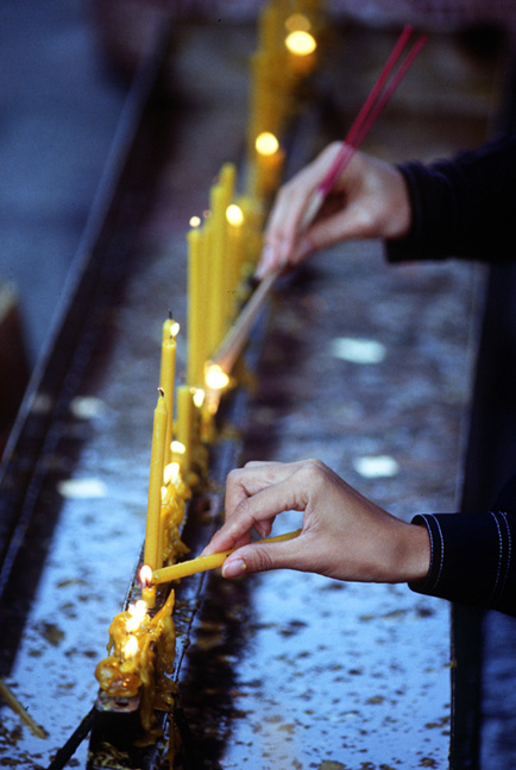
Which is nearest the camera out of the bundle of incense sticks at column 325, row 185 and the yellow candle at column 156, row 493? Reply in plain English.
Closer: the yellow candle
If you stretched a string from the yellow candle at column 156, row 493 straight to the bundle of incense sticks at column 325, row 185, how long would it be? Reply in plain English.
Around 41.9 cm.
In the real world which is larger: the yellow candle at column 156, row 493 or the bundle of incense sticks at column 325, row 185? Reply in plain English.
It'd be the bundle of incense sticks.
